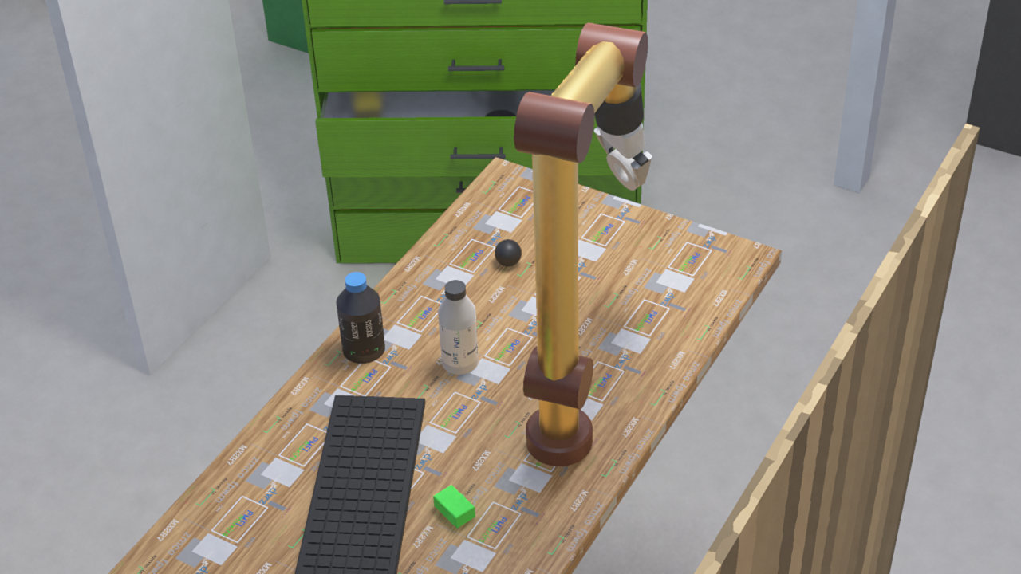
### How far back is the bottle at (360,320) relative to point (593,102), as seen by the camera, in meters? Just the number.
0.40

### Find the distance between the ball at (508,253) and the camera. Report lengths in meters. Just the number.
2.52

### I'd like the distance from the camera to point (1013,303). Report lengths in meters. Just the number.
3.83

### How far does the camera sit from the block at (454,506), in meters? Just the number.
2.16

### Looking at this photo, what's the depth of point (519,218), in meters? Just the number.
2.64

